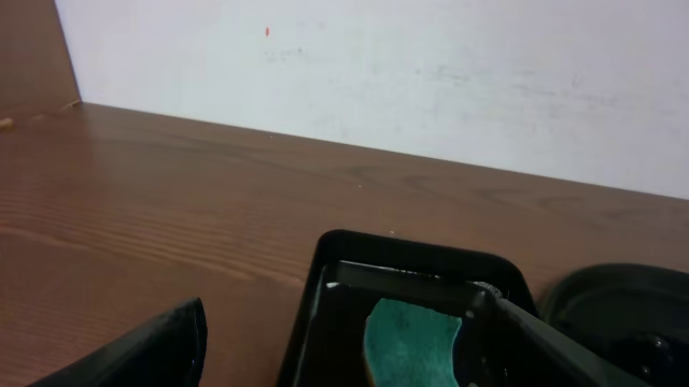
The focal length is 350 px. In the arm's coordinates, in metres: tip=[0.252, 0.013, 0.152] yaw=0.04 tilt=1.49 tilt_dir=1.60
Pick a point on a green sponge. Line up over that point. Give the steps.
Green sponge: pixel (410, 334)
Going straight down, the gripper lands: below the image
Error right in the image ~ 0.063 m
Error up in the image ~ 0.099 m
Image right, in the arm's axes = (cos(yaw), sin(yaw)) = (cos(0.04), sin(0.04)) = (0.999, 0.040)
Image up, in the arm's axes = (-sin(yaw), cos(yaw)) = (-0.040, 0.999)
Move = error right * image right + error up * image up = 0.063 * (0.999, 0.040) + 0.099 * (-0.040, 0.999) = (0.059, 0.101) m
New position = tip + move = (0.252, 0.013) + (0.059, 0.101) = (0.311, 0.114) m
Distance to move = sqrt(0.059**2 + 0.101**2) = 0.117 m
Lined up to begin with (within 0.02 m)? 0.117 >= 0.02, so no
